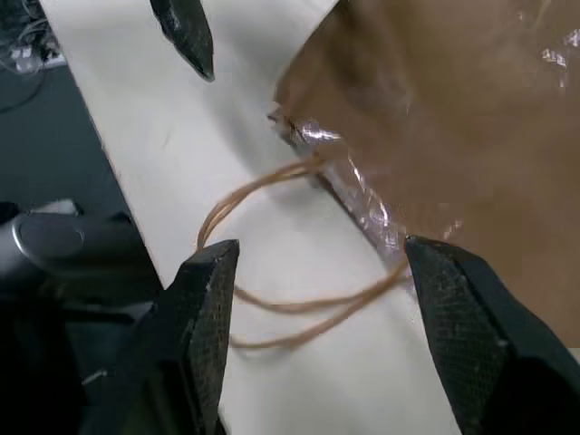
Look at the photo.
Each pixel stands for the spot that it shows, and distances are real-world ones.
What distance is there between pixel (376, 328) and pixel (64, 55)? About 0.310 metres.
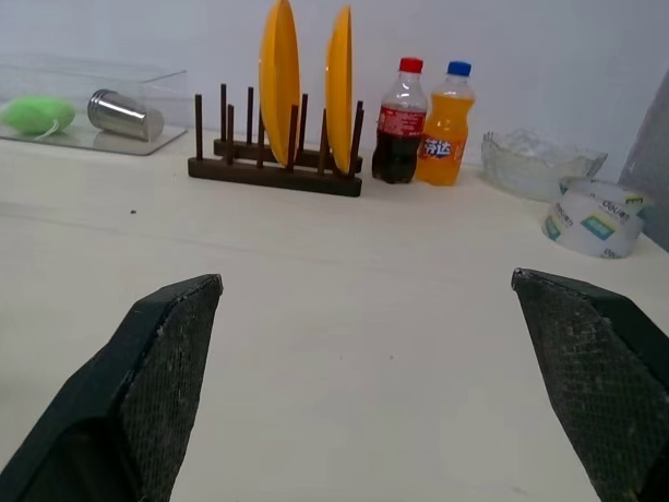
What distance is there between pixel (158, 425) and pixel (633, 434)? About 0.074 metres.
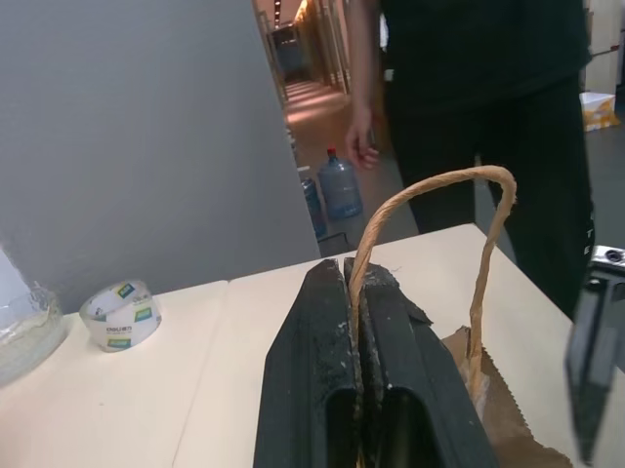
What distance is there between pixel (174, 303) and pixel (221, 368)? About 0.197 metres.
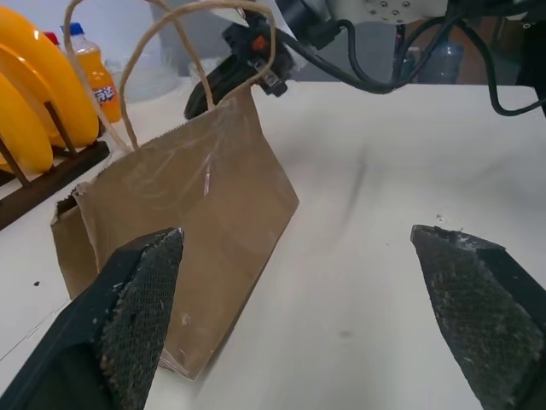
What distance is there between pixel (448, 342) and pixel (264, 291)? About 0.188 metres.
